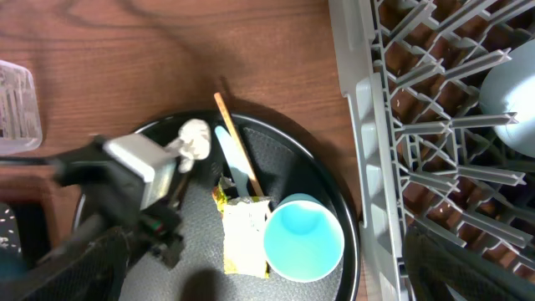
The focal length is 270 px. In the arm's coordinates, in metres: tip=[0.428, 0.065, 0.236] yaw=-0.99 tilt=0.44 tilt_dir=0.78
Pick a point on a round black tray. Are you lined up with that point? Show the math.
Round black tray: pixel (290, 172)
Going straight down, the gripper lands at: (284, 178)
Gap right in the image: about 0.007 m
Gap up in the image: about 0.007 m
Image right, in the arm's axes = (cos(yaw), sin(yaw)) = (cos(-0.99), sin(-0.99)) = (0.549, -0.836)
Image up, in the arm's axes = (-sin(yaw), cos(yaw)) = (0.836, 0.549)
Move = gap right * image right + gap up * image up = 0.007 * (0.549, -0.836) + 0.007 * (0.836, 0.549) = (0.010, -0.002) m
New position = tip + move = (0.428, 0.065) + (0.010, -0.002) = (0.438, 0.063) m
Distance to move = sqrt(0.010^2 + (-0.002)^2) = 0.010 m
Lined up (within 0.02 m)? 0.010 < 0.02, so yes
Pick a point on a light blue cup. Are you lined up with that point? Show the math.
Light blue cup: pixel (303, 234)
Going straight down, the gripper lands at: (284, 178)
Gap right in the image: about 0.023 m
Gap up in the image: about -0.064 m
Image right, in the arm's axes = (cos(yaw), sin(yaw)) = (cos(-0.99), sin(-0.99)) = (0.549, -0.836)
Image up, in the arm's axes = (-sin(yaw), cos(yaw)) = (0.836, 0.549)
Move = gap right * image right + gap up * image up = 0.023 * (0.549, -0.836) + (-0.064) * (0.836, 0.549) = (-0.041, -0.054) m
New position = tip + move = (0.428, 0.065) + (-0.041, -0.054) = (0.387, 0.011) m
Distance to move = sqrt((-0.041)^2 + (-0.054)^2) = 0.068 m
Lined up (within 0.02 m)? 0.068 >= 0.02, so no
